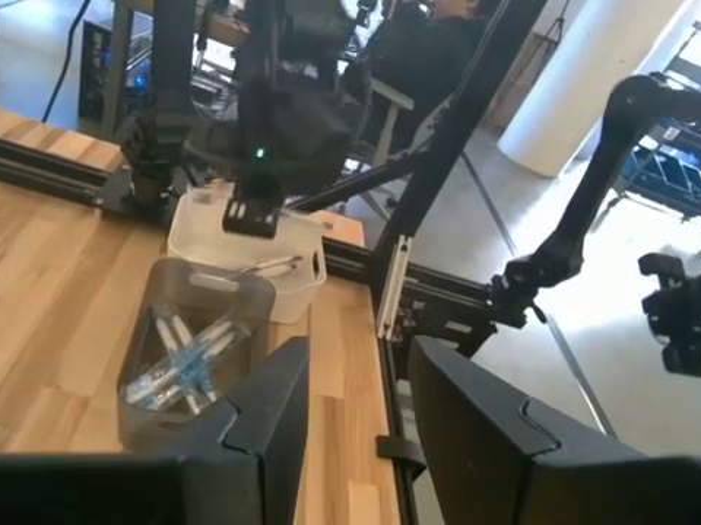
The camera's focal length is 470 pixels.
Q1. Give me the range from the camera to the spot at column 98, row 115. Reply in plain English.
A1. 2315 millimetres.

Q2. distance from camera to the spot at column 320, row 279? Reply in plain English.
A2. It's roughly 593 millimetres from the lens.

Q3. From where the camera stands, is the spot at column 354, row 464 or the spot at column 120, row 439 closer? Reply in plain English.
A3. Closer: the spot at column 120, row 439

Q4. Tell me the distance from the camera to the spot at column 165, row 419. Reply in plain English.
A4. It's roughly 412 millimetres from the lens.

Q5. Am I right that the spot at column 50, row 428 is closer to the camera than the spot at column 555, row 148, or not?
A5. yes

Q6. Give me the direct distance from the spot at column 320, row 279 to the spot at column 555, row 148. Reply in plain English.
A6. Around 4426 millimetres.

